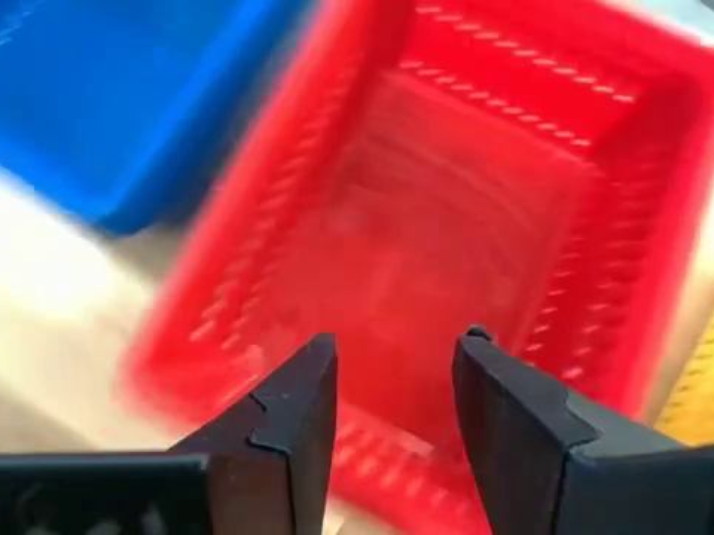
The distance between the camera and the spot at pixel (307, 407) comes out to 6.9 cm.
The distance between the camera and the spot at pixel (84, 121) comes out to 32.6 cm.
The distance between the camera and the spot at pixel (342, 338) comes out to 30.3 cm.
